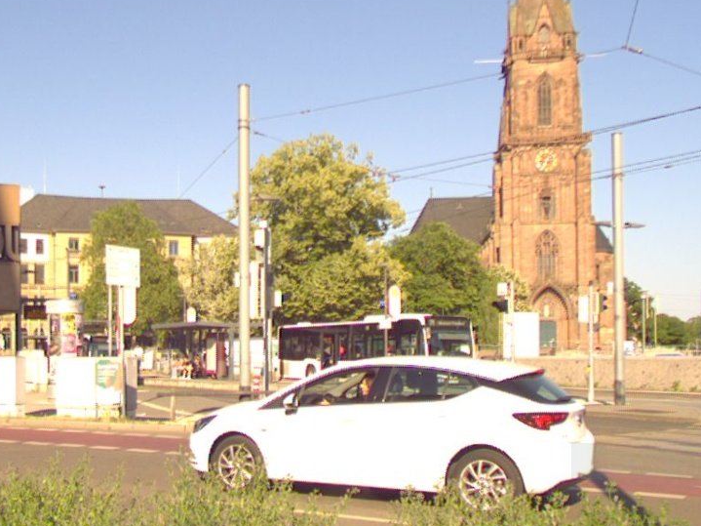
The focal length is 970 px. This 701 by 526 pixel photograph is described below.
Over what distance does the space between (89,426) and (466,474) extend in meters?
10.3

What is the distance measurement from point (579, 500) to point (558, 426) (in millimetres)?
630

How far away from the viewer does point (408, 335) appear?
40.2 meters

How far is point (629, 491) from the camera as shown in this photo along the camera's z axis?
8683 mm

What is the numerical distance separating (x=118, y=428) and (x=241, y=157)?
6.81 m

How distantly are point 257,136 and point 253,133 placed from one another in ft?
0.57

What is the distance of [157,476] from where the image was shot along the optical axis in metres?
11.5

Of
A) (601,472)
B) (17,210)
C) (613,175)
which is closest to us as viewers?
(601,472)

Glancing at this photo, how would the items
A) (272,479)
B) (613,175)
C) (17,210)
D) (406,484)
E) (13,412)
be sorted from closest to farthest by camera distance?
(406,484) → (272,479) → (13,412) → (613,175) → (17,210)

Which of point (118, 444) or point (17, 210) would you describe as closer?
point (118, 444)

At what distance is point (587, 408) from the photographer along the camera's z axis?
8896 mm

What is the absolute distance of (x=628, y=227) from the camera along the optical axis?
92.2ft

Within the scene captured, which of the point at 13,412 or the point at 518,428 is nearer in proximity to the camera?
the point at 518,428

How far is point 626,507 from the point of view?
9.89 meters

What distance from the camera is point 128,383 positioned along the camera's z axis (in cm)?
1959

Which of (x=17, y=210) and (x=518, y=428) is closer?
(x=518, y=428)

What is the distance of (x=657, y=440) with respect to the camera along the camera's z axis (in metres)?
9.30

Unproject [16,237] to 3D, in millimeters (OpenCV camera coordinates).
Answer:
(-12639, -988, 35375)

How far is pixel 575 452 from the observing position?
906 cm

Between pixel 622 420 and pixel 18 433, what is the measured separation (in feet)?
38.4

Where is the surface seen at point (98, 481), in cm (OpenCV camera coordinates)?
(-297, 250, 1108)

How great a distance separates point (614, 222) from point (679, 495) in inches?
686

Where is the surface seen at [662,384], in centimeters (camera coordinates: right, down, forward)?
(1233, 483, 4210)
